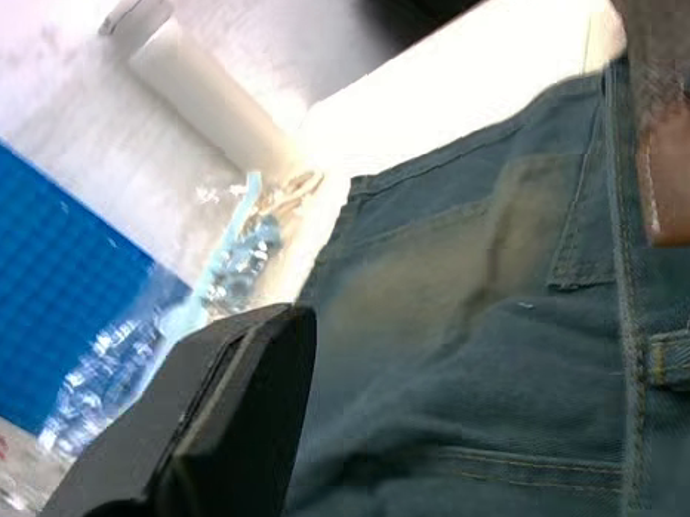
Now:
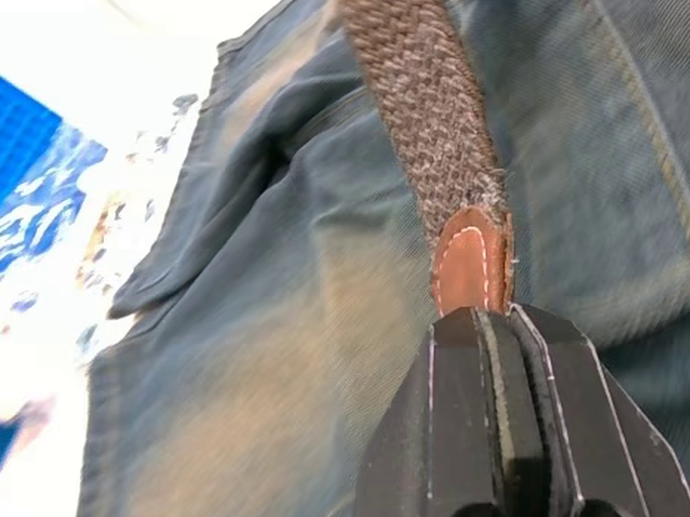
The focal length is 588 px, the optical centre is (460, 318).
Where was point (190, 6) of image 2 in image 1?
[286, 159]
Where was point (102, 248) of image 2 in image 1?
hidden
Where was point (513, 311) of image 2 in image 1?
on the gripper
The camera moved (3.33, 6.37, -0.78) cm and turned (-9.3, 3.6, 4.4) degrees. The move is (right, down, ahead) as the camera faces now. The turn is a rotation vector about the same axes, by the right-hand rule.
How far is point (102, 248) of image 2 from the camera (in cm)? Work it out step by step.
In image 1: hidden, so can't triangulate
Estimated depth ≈ 44.9 cm
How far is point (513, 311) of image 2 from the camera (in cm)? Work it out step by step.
In image 1: it moves with the camera, so can't triangulate
Estimated depth ≈ 9.0 cm
